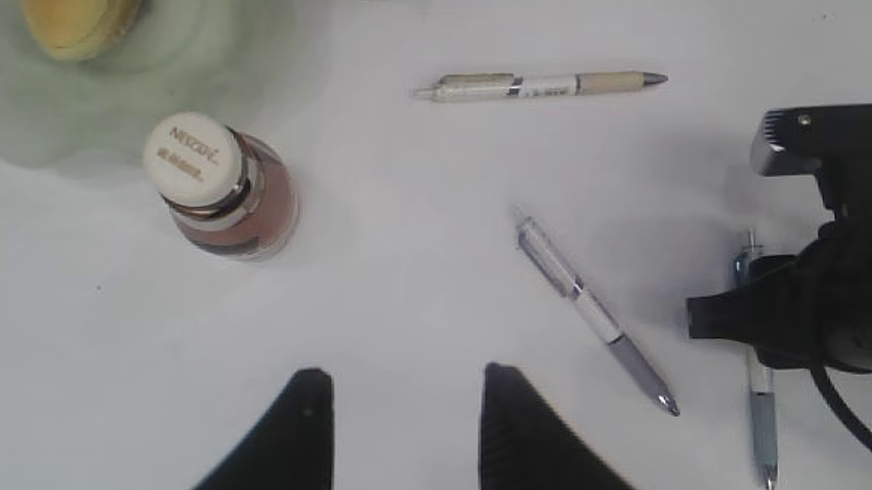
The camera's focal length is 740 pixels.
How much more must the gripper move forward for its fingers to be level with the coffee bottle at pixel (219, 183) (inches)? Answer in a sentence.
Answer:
Depth-wise, along the approach, the coffee bottle at pixel (219, 183) lies in front of the fingers by 5.6 in.
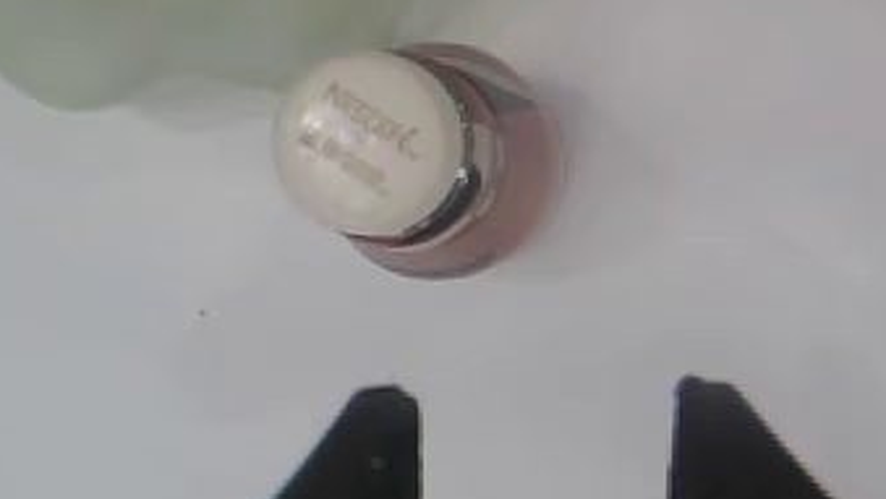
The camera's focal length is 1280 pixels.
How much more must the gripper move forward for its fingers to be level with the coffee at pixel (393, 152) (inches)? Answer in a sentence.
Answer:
Depth-wise, along the approach, the coffee at pixel (393, 152) lies in front of the fingers by 3.9 in.
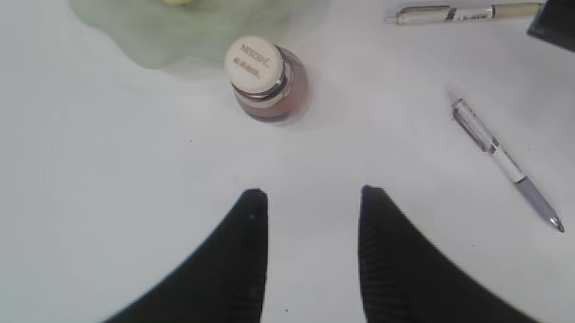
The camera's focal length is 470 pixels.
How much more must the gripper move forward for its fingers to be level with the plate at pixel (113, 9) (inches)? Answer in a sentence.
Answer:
Depth-wise, along the approach, the plate at pixel (113, 9) lies in front of the fingers by 11.8 in.
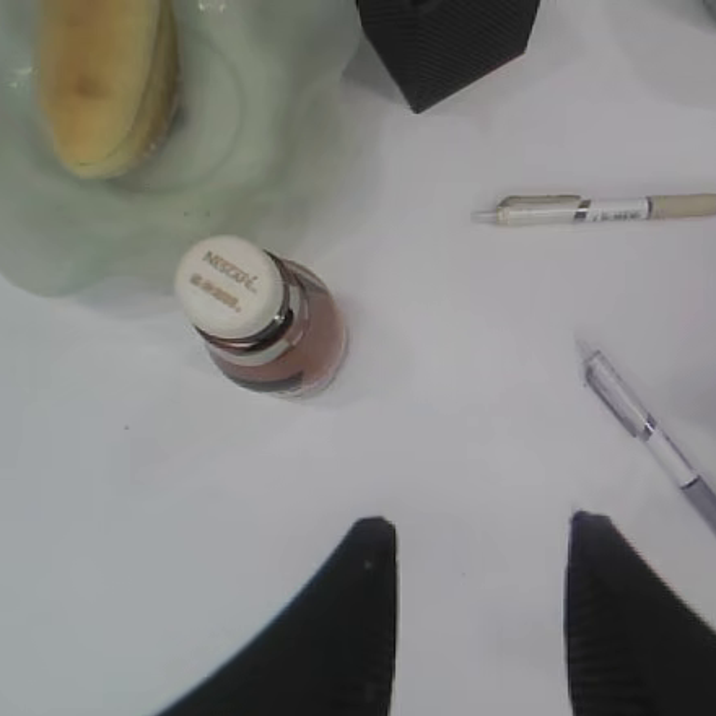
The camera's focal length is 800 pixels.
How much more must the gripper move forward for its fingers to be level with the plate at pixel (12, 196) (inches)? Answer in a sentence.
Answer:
Depth-wise, along the approach, the plate at pixel (12, 196) lies in front of the fingers by 11.3 in.
